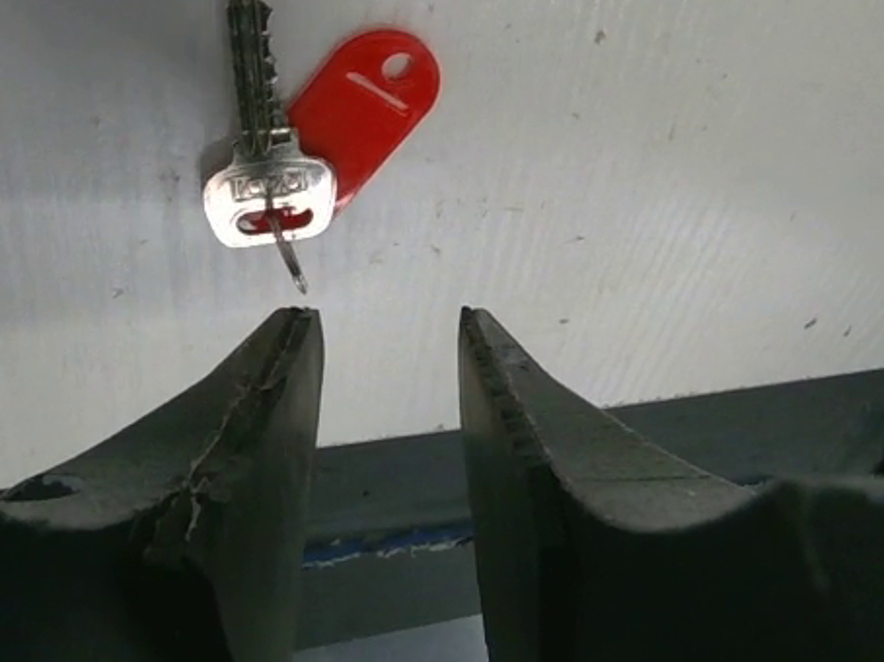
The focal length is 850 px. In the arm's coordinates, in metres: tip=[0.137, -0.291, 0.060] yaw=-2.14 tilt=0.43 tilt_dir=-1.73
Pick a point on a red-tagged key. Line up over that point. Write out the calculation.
Red-tagged key: at (267, 178)
Spot straight below the gripper: (333, 217)
Gap right in the image ~ -0.012 m
Gap up in the image ~ 0.013 m
Image right, in the arm's axes = (cos(yaw), sin(yaw)) = (cos(-2.14), sin(-2.14)) = (-0.539, -0.842)
Image up, in the arm's axes = (-sin(yaw), cos(yaw)) = (0.842, -0.539)
Move = gap right * image right + gap up * image up = -0.012 * (-0.539, -0.842) + 0.013 * (0.842, -0.539) = (0.017, 0.003) m
New position = tip + move = (0.137, -0.291) + (0.017, 0.003) = (0.154, -0.288) m
Length of the move = sqrt(0.017**2 + 0.003**2) = 0.017 m
Lined up to begin with (within 0.02 m)? 0.017 < 0.02, so yes
